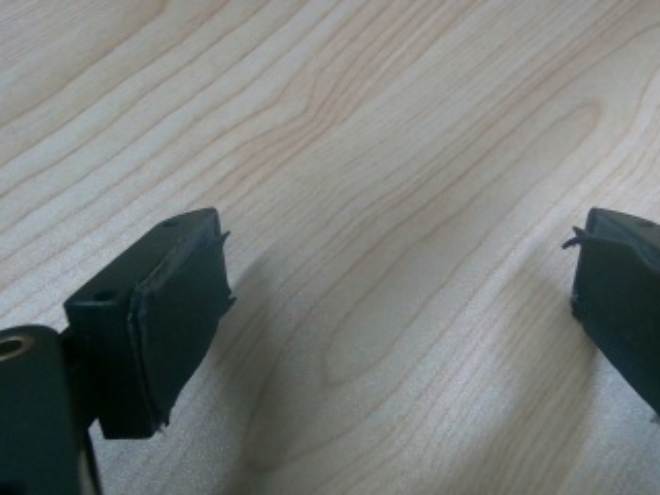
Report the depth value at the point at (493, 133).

0.122 m

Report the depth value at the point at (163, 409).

0.070 m

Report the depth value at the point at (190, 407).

0.100 m

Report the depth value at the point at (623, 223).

0.075 m

